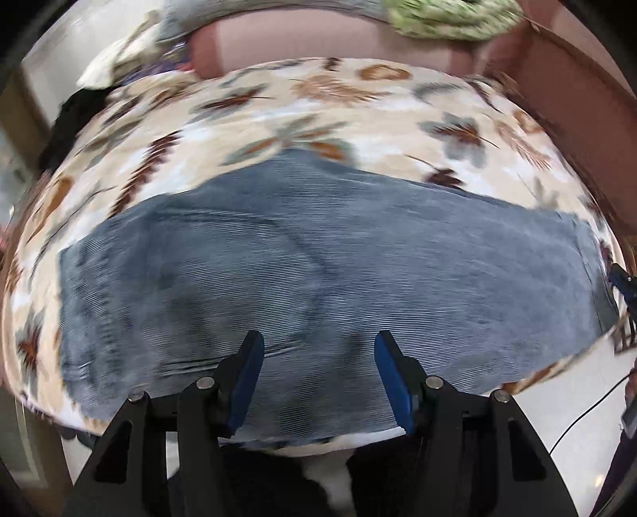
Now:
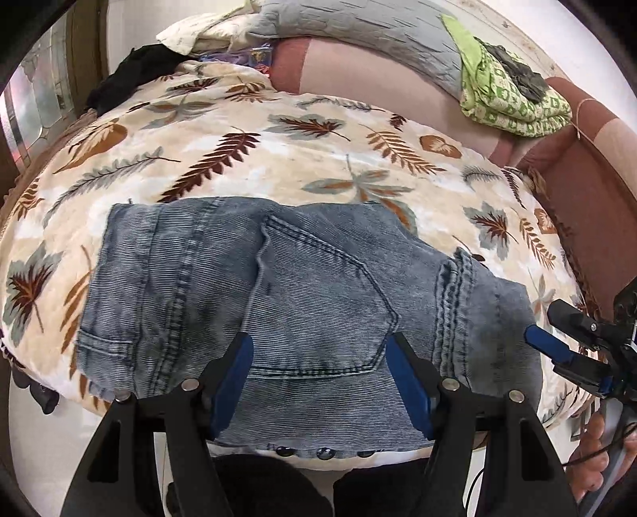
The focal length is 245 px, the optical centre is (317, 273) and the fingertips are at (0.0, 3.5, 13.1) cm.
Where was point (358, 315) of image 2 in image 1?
[277, 282]
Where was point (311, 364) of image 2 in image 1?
[223, 350]
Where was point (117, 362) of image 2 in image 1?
[86, 383]
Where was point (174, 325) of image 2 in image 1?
[107, 339]
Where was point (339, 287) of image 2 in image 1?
[248, 256]
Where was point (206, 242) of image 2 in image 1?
[113, 257]
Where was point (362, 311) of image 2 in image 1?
[281, 275]
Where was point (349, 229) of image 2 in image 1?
[254, 188]
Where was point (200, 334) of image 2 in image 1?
[129, 342]
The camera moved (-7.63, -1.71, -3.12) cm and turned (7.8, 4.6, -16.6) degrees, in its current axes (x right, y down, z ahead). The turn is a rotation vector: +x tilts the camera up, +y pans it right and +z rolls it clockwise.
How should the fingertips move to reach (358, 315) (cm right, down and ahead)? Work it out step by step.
Same point in image 1: (277, 282)
Lens distortion: small
Corrected for the turn = (277, 282) rotated by (-7.8, -4.6, 16.6) degrees = (250, 301)
Parallax in x = 250 − 358 = -108 px
Pixels from centre = 250 − 317 = -67 px
Depth = (focal length × move right − pixels from centre × move ahead) / parallax = (245 × (-7.63) − (-67) × (-3.12)) / (-108) = (-1869.35 − 209.04) / (-108) = -2078.39 / (-108) = 19.2 cm
Right of the camera = (x − centre x) × depth / focal length = (358 − 317) × 19.2 / 245 = 3.2 cm
Down from the camera = (y − centre y) × depth / focal length = (315 − 273) × 19.2 / 245 = 3.3 cm
From the fingertips = (right, down, depth) − fingertips = (3.2, 3.3, 19.2) − (0.0, 3.5, 13.1) = (3.2, -0.2, 6.1) cm
Would closing now pinch that exact spot? no
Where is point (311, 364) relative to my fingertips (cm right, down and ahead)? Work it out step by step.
Same point in image 1: (223, 350)
Lens distortion: small
Corrected for the turn = (223, 350) rotated by (-7.8, -4.6, 16.6) degrees = (170, 355)
Parallax in x = 170 − 311 = -141 px
Pixels from centre = 170 − 317 = -147 px
Depth = (focal length × move right − pixels from centre × move ahead) / parallax = (245 × (-7.63) − (-147) × (-3.12)) / (-141) = (-1869.35 − 458.64) / (-141) = -2327.99 / (-141) = 16.5 cm
Right of the camera ≈ -0.5 cm
Down from the camera ≈ 6.4 cm
From the fingertips = (right, down, depth) − fingertips = (-0.5, 6.4, 16.5) − (0.0, 3.5, 13.1) = (-0.5, 2.9, 3.4) cm
Would closing now pinch that exact spot? no
